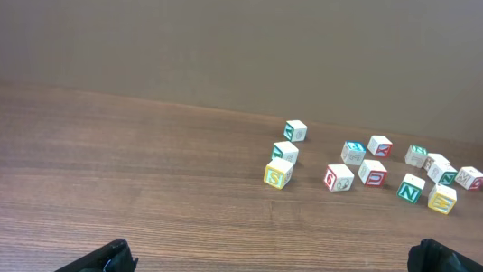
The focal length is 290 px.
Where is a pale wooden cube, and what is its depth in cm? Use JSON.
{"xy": [339, 179], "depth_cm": 41.8}
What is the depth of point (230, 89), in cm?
59.5
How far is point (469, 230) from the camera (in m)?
0.410
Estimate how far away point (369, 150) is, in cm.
57.0
